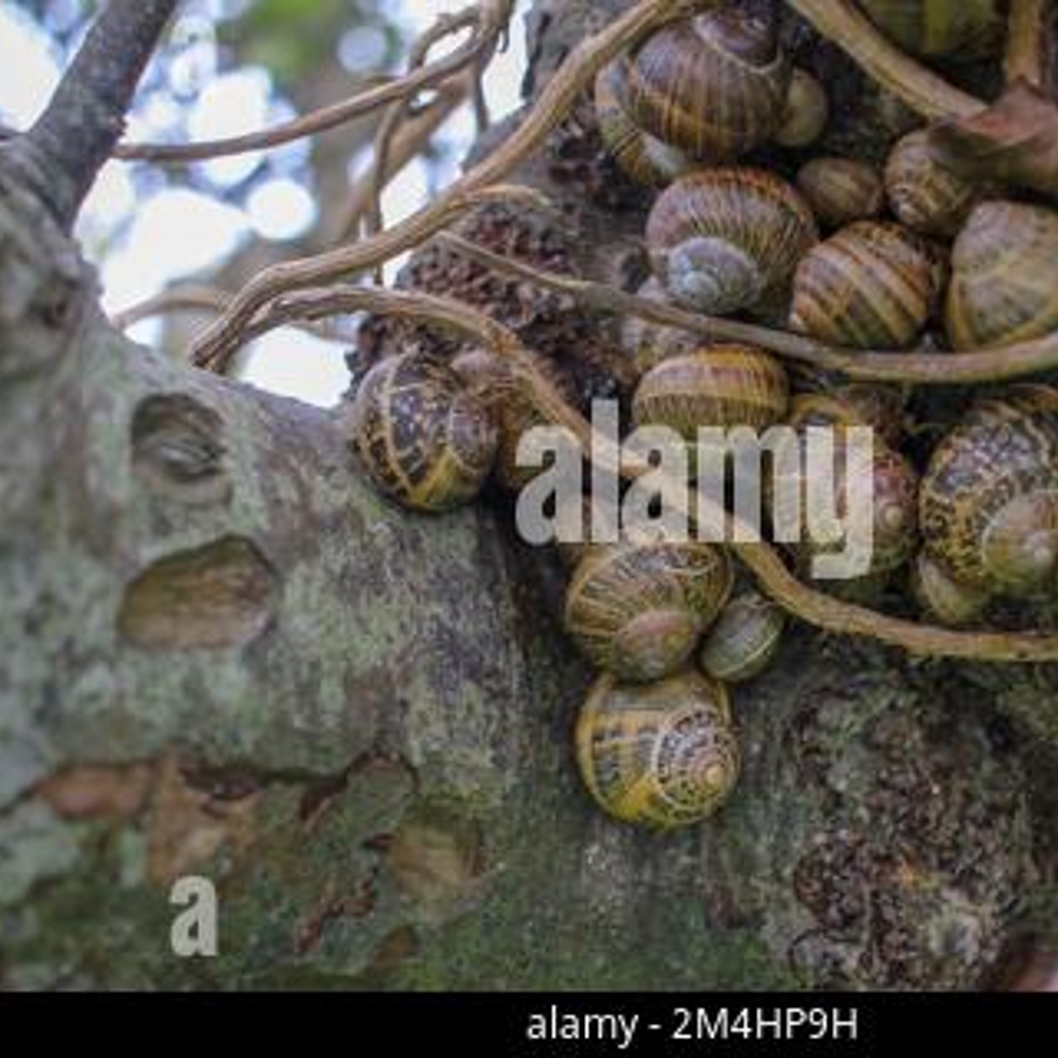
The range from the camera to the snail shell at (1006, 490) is 15.1in.
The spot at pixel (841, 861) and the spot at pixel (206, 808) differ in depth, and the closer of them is the spot at pixel (206, 808).
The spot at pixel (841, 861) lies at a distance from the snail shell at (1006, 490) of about 2.7in.
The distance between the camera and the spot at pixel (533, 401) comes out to 15.7in.
